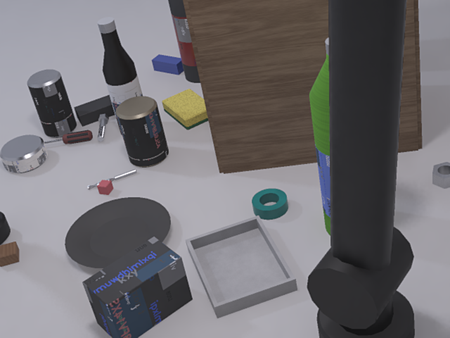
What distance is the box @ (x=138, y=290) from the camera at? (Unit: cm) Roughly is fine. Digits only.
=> 105
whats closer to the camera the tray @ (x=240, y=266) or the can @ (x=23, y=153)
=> tray
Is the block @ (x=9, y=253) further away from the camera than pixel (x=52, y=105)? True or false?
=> false
